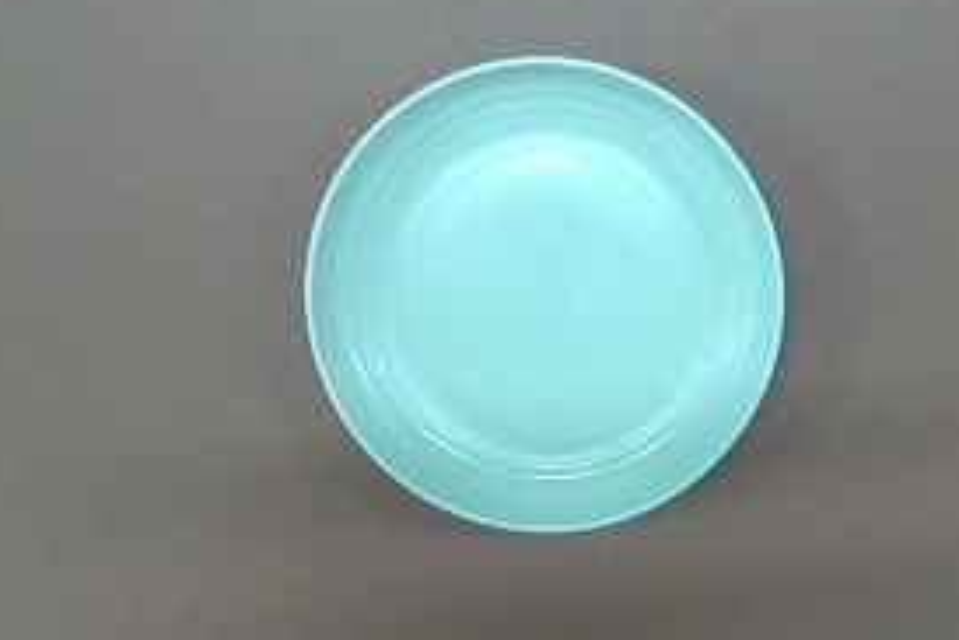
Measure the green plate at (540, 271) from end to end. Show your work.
Real size: about 19.6 cm
Endpoints: (306, 293), (782, 293)
Size in pixels = 782 - 306 = 476 px
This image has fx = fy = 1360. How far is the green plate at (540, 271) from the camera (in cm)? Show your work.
Depth = focal length * real size / size in pixels = 1360 * 19.6 / 476 = 56.0 cm
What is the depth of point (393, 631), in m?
0.609
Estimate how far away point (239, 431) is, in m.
0.594
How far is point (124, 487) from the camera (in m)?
0.598
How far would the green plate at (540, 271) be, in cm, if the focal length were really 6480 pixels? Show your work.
Depth = focal length * real size / size in pixels = 6480 * 19.6 / 476 = 266.8 cm
